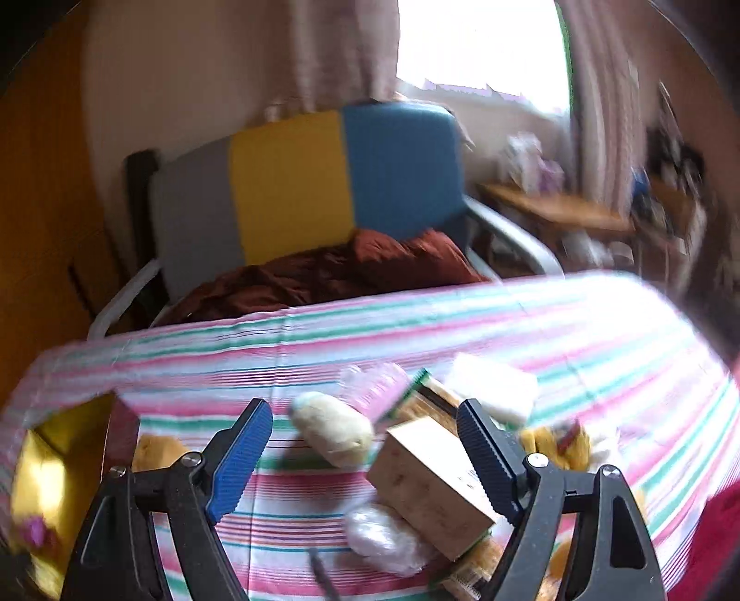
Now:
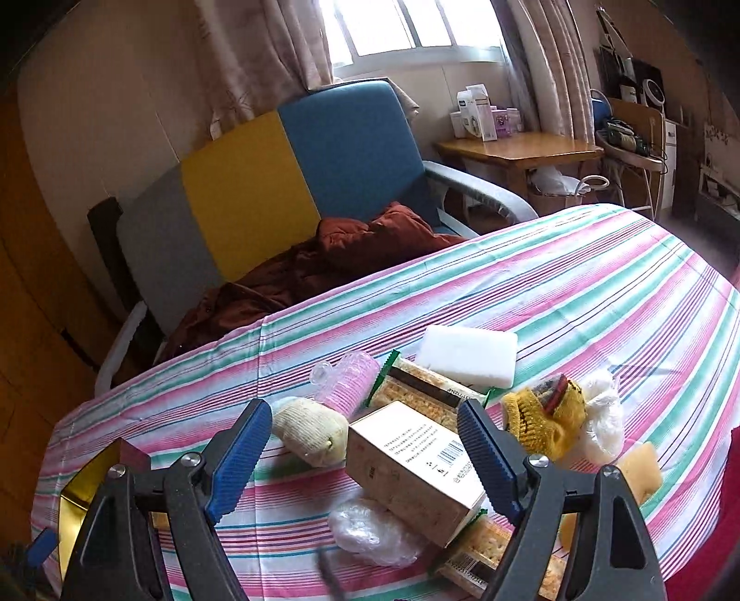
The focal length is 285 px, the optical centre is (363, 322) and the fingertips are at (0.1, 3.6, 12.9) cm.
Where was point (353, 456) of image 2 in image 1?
[383, 461]
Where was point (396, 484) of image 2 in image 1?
[423, 493]
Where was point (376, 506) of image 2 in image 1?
[392, 513]
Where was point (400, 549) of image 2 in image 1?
[411, 557]
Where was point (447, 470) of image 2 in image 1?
[474, 486]
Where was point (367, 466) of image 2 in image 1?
[395, 473]
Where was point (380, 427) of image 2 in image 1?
[417, 437]
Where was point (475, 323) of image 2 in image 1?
[499, 360]
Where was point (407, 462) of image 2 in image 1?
[441, 474]
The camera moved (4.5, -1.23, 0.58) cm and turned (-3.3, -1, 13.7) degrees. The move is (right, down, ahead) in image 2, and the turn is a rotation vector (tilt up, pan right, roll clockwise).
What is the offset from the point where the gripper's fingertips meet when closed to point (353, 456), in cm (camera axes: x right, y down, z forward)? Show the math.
Match in image 1: (383, 461)
Lens distortion: too large to triangulate
Estimated depth ≈ 18.3 cm
Right of the camera ≈ -0.7 cm
Down from the camera ≈ 9.3 cm
Offset = (right, down, depth) − fingertips = (-0.7, 9.3, 18.3) − (0.1, 3.6, 12.9) = (-0.8, 5.7, 5.4) cm
If I closed now, would that point be between the fingertips? no
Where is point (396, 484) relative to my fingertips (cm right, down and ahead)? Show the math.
Match in image 1: (423, 493)
Lens distortion: too large to triangulate
Estimated depth ≈ 15.6 cm
Right of the camera ≈ 2.0 cm
Down from the camera ≈ 10.1 cm
Offset = (right, down, depth) − fingertips = (2.0, 10.1, 15.6) − (0.1, 3.6, 12.9) = (1.9, 6.5, 2.7) cm
If I closed now, would that point be between the fingertips? no
